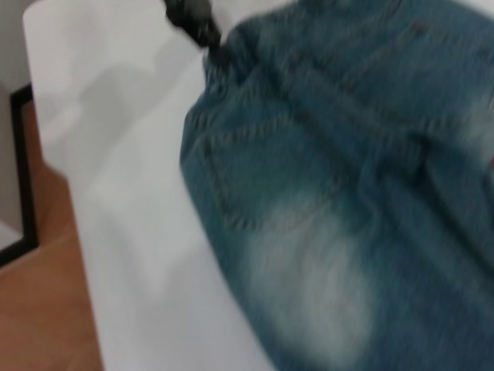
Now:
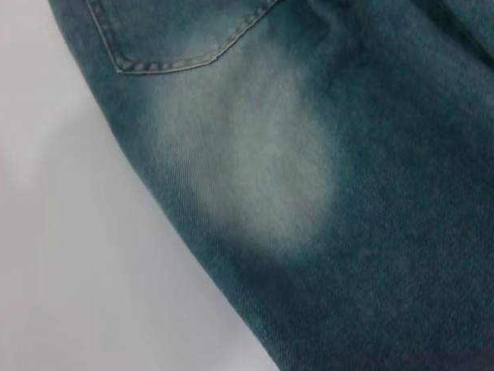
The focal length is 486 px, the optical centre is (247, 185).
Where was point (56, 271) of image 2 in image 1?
[175, 361]
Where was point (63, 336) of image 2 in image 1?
out of view
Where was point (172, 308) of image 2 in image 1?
out of view
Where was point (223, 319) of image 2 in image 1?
out of view
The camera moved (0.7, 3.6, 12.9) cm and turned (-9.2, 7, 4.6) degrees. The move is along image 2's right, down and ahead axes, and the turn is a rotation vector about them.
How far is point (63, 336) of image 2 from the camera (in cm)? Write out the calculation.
In image 1: out of view, so can't triangulate
Estimated depth ≈ 25.1 cm
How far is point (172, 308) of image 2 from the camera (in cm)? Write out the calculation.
In image 1: out of view, so can't triangulate
Estimated depth ≈ 24.1 cm
